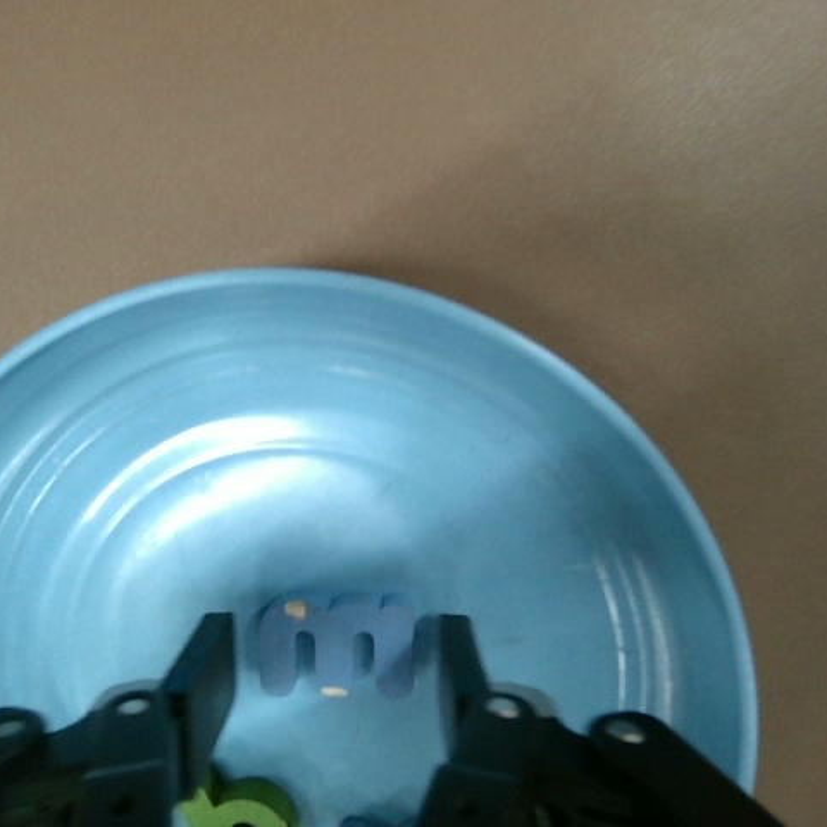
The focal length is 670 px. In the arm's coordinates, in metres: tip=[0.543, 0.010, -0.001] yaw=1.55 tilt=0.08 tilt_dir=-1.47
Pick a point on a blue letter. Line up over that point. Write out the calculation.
Blue letter: pixel (338, 643)
Going straight down, the gripper lands at: (334, 673)
Error right in the image ≈ 0.002 m
Error up in the image ≈ 0.010 m
Image right, in the arm's axes = (cos(yaw), sin(yaw)) = (cos(1.55), sin(1.55)) = (0.021, 1.000)
Image up, in the arm's axes = (-sin(yaw), cos(yaw)) = (-1.000, 0.021)
Move = error right · image right + error up · image up = 0.002 · (0.021, 1.000) + 0.010 · (-1.000, 0.021) = (-0.010, 0.002) m
Target = tip + move = (0.543, 0.010) + (-0.010, 0.002) = (0.533, 0.012) m
Distance to move = √((-0.010)² + 0.002²) = 0.010 m
Lined up already (within 0.02 m)? 0.010 < 0.02, so yes
